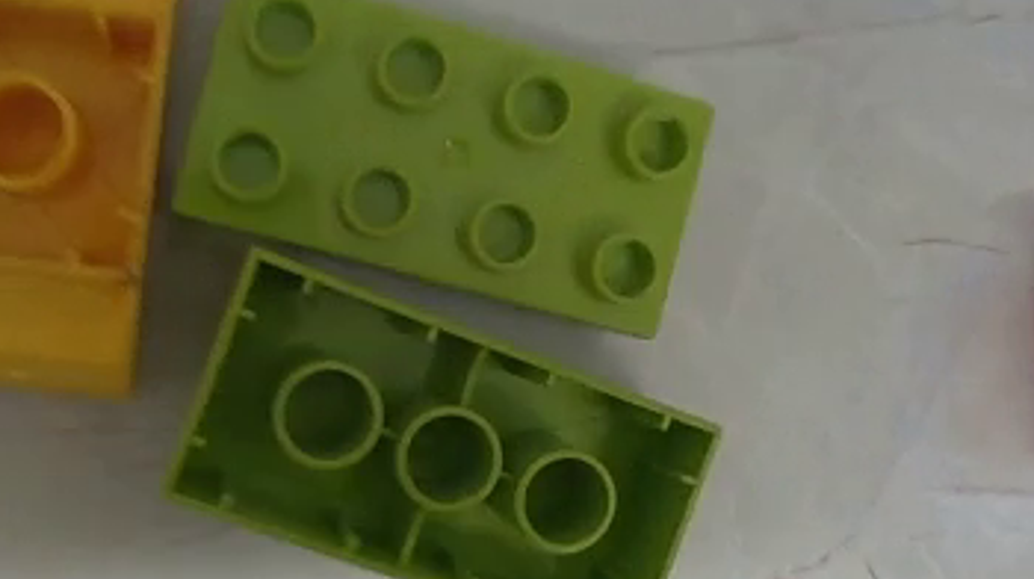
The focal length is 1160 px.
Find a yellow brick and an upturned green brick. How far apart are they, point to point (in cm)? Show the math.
Yellow brick: pixel (16, 134), depth ≈ 13.4 cm
Upturned green brick: pixel (444, 459), depth ≈ 14.6 cm
Difference in the image plane ≈ 6.3 cm
Depth difference = 14.6 − 13.4 = 1.2 cm
Distance = √(difference in the image plane² + depth difference²) = √(6.3² + 1.2²) = 6.4 cm
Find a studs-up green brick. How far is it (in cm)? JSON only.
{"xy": [444, 149], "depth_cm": 14.2}
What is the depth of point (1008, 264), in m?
0.178
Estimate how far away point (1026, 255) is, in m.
0.178
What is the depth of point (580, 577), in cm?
15.2
